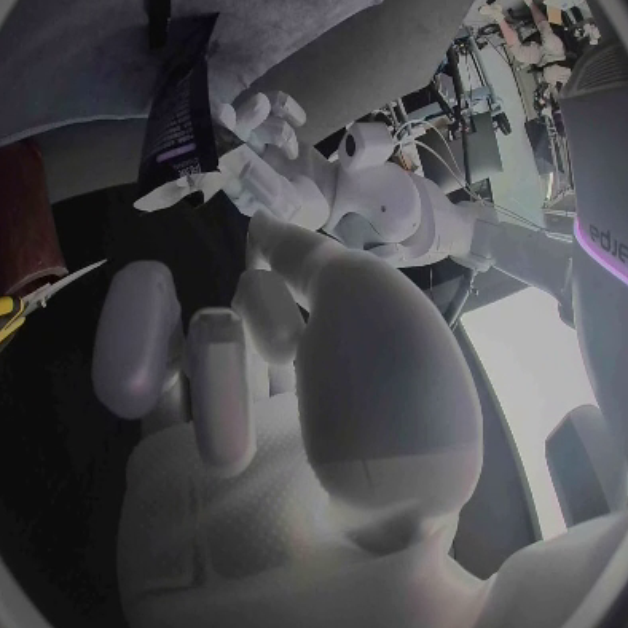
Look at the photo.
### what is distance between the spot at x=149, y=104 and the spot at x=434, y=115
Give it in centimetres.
approximately 135.1 centimeters

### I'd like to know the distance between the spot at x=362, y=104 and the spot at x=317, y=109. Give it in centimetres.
approximately 15.5 centimeters

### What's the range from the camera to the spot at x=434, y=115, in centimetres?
approximately 89.1 centimeters

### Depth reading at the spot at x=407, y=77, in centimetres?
approximately 36.1 centimeters

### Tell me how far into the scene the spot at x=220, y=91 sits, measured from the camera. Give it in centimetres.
approximately 19.6 centimeters

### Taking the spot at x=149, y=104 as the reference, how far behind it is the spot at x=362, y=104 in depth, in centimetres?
approximately 30.5 centimeters

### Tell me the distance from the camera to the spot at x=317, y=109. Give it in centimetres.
approximately 38.9 centimeters

